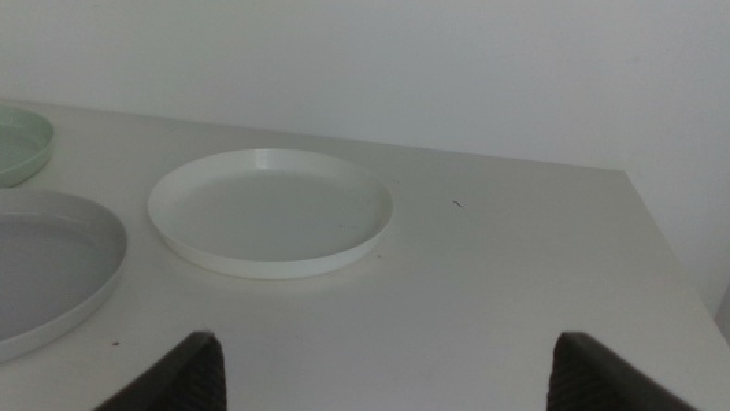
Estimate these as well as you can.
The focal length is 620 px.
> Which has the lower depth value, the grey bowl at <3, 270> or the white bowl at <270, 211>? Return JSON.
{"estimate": "grey bowl"}
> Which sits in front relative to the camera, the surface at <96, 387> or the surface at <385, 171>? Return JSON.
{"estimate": "surface at <96, 387>"}
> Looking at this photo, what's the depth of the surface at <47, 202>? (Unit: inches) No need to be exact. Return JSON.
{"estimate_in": 18}
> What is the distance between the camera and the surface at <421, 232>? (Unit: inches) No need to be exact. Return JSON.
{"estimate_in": 20}
